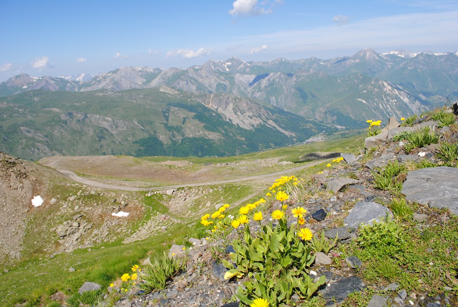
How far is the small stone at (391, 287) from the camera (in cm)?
449.6
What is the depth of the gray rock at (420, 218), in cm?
604.7
